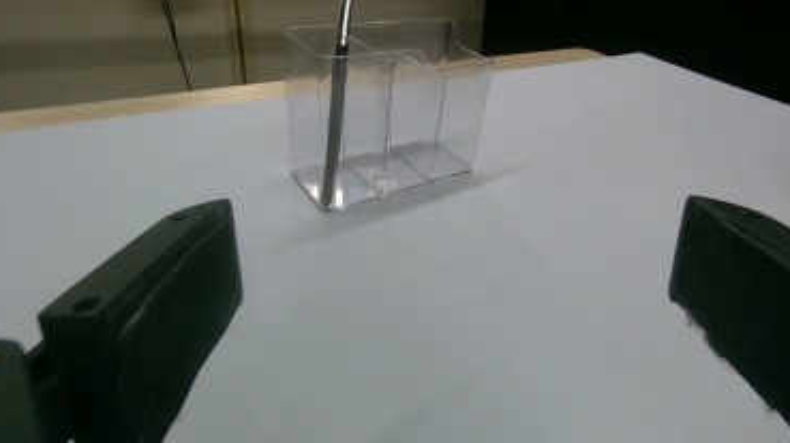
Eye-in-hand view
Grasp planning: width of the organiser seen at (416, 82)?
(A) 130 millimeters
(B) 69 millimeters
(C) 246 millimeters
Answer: A
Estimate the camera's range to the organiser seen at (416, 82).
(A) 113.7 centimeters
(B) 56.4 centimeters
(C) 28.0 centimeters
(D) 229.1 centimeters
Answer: C
